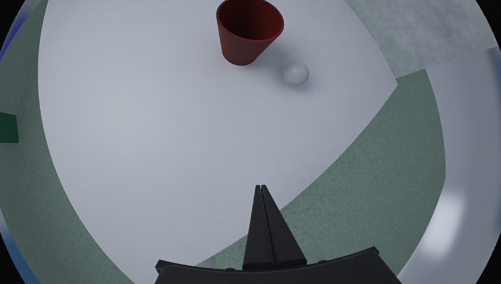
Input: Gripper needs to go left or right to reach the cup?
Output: Left
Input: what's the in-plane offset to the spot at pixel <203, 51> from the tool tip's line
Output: Left: 82mm, up: 167mm
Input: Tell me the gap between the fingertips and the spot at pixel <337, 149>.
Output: 205mm
